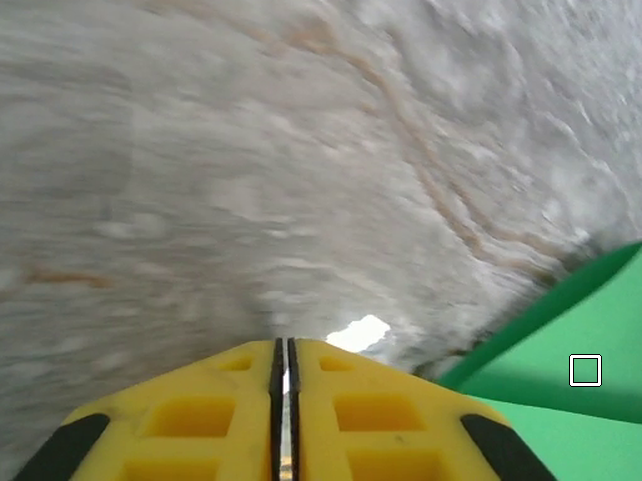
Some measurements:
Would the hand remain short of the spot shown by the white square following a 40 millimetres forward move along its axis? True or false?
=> false
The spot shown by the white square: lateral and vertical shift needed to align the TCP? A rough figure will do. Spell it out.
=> right: eighty-one millimetres, down: thirty-one millimetres
